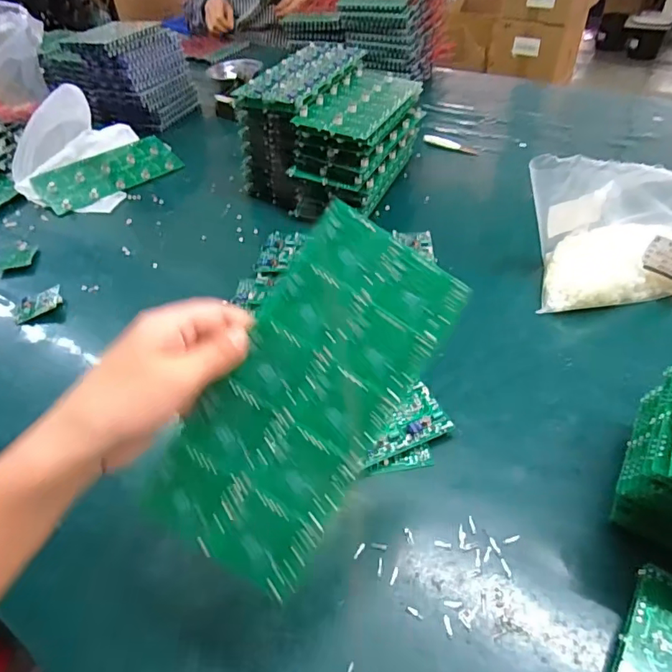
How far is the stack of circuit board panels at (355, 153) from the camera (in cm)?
74.8
